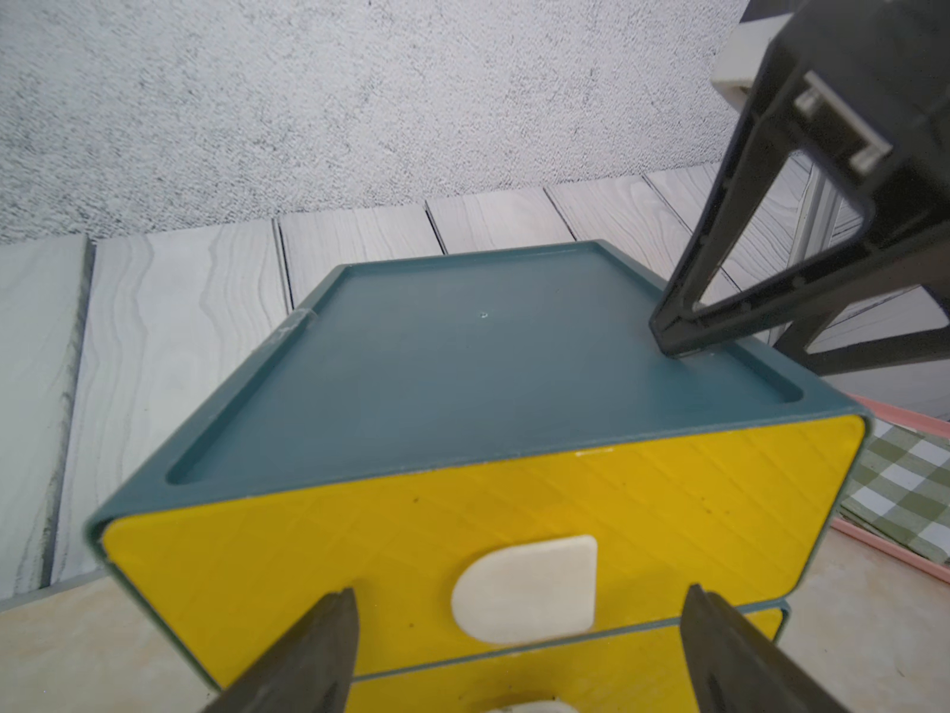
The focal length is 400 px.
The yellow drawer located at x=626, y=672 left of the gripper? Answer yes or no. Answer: no
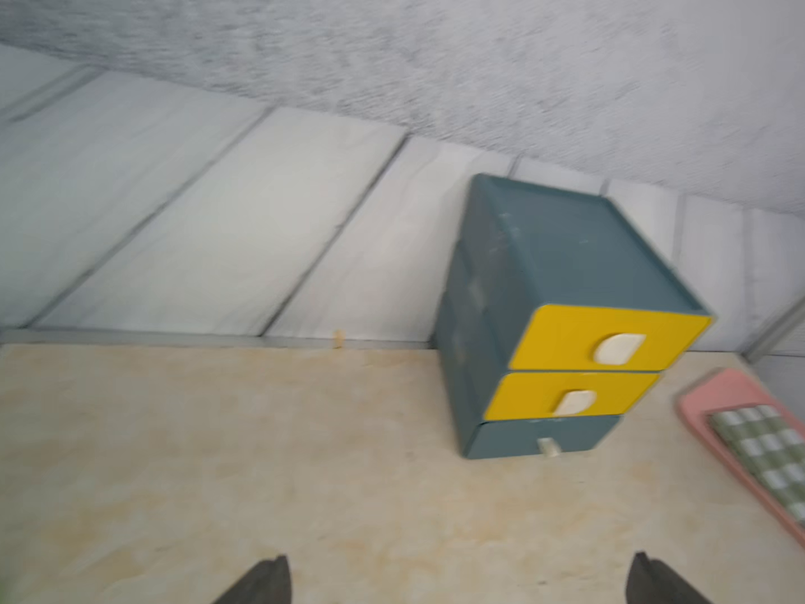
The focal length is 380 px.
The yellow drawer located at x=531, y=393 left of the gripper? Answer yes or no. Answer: no
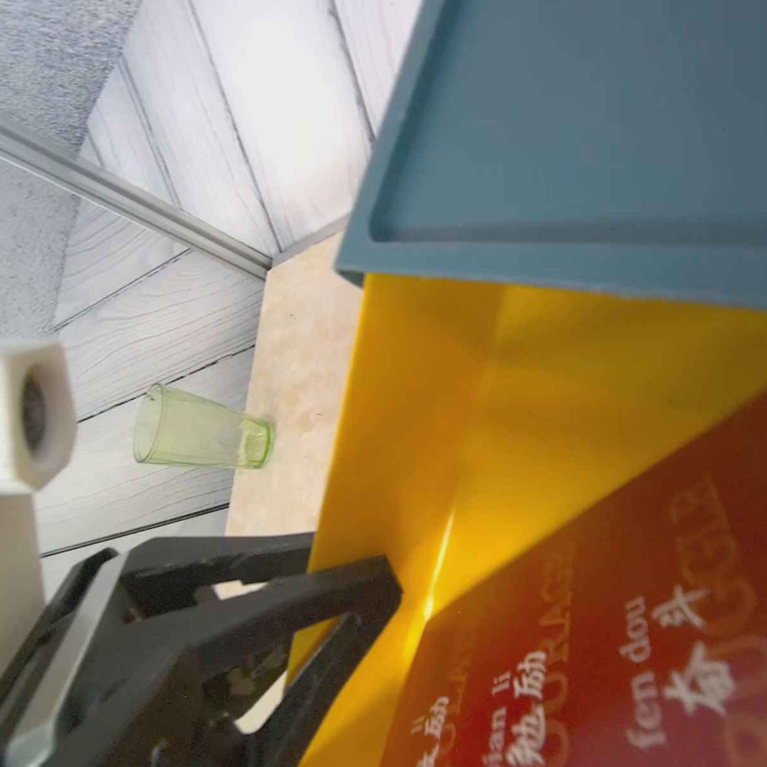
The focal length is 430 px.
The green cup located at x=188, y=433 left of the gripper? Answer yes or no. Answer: yes
